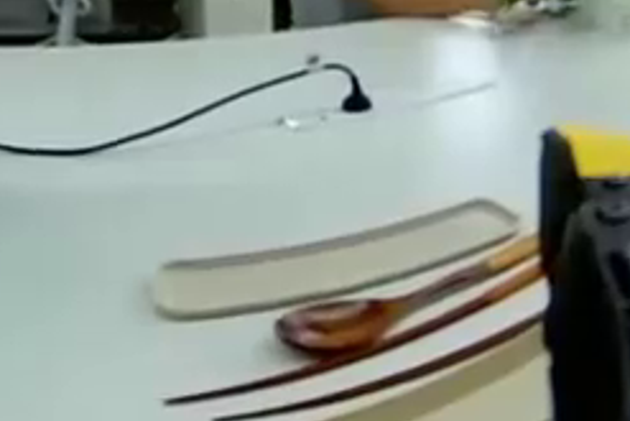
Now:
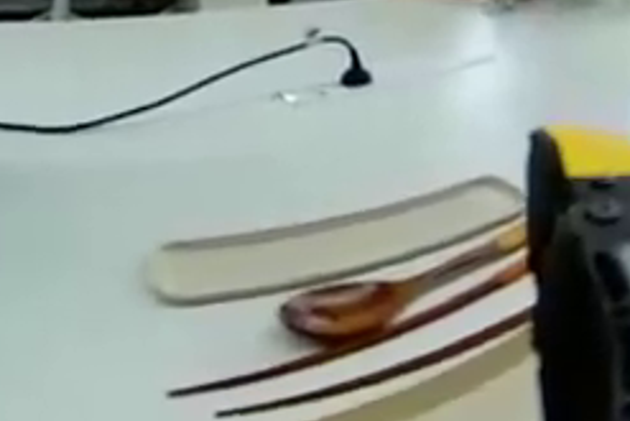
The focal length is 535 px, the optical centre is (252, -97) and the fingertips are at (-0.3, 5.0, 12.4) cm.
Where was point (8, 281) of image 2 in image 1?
[8, 297]
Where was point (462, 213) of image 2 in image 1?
[455, 234]
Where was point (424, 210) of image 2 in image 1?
[418, 232]
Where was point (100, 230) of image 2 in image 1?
[103, 249]
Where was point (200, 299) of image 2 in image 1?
[198, 315]
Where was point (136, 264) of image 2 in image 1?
[136, 281]
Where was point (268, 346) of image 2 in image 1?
[263, 358]
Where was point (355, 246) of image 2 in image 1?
[351, 265]
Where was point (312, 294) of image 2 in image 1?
[307, 310]
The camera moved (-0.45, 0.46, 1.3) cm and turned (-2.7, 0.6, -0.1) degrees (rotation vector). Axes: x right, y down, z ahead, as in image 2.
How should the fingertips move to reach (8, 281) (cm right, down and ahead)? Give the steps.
In image 1: (8, 297)
Lens distortion: too large to triangulate
Depth ≈ 21.8 cm
Right of the camera ≈ -13.5 cm
Down from the camera ≈ 21.0 cm
From the fingertips = (right, down, depth) - fingertips = (-13.5, 21.0, 21.8) - (-0.3, 5.0, 12.4) = (-13.2, 16.0, 9.4) cm
If I closed now, would that point be between the fingertips? no
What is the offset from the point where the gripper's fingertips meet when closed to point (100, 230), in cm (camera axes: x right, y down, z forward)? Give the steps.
In image 1: (103, 249)
Lens distortion: too large to triangulate
Depth ≈ 28.8 cm
Right of the camera ≈ -9.8 cm
Down from the camera ≈ 21.1 cm
From the fingertips = (right, down, depth) - fingertips = (-9.8, 21.1, 28.8) - (-0.3, 5.0, 12.4) = (-9.5, 16.1, 16.4) cm
If I closed now, would that point be between the fingertips? no
